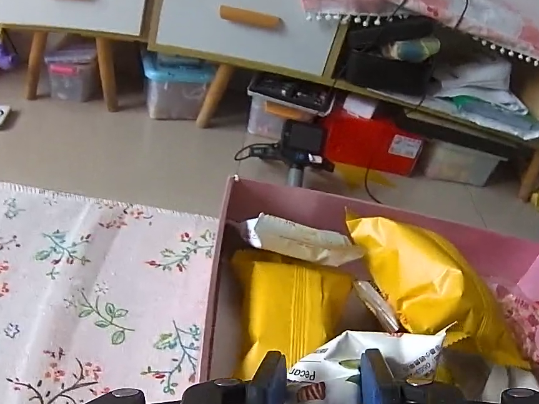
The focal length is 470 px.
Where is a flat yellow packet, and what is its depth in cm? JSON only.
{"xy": [289, 312], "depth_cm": 22.5}
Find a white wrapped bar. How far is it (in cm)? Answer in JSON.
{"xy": [301, 240], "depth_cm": 25.1}
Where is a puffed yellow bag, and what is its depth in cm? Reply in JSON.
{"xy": [420, 281], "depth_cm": 23.8}
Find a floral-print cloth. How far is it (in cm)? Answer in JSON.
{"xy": [14, 293], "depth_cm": 22.8}
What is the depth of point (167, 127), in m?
1.006
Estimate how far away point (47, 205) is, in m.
0.285
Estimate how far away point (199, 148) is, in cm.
98.2
